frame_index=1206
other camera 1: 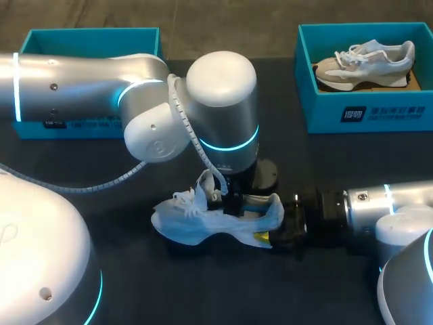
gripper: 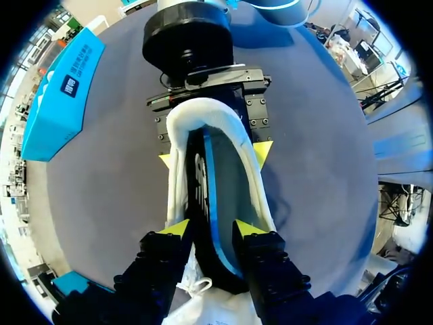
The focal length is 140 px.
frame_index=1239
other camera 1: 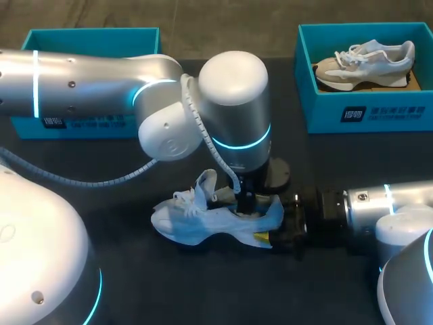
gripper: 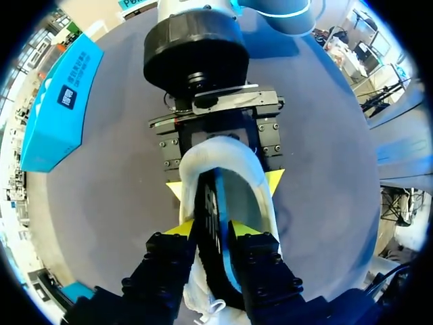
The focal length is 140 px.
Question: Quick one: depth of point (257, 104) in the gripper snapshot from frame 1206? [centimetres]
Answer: 12.3cm from the camera.

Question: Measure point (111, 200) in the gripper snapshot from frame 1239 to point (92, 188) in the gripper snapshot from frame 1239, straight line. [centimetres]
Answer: Roughly 6.5cm in a straight line.

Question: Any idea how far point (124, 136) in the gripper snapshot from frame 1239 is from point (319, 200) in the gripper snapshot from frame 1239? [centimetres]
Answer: Close to 32.8cm.

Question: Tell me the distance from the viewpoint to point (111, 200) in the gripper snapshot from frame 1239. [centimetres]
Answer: Roughly 19.5cm.

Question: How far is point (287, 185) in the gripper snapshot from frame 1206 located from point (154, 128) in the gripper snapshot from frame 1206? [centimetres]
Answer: About 21.0cm.

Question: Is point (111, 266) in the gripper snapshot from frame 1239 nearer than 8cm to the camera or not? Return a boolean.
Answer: False

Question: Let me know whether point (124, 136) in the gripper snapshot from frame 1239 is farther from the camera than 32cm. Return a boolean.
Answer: False

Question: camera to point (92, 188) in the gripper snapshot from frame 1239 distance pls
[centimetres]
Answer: Around 20.1cm.

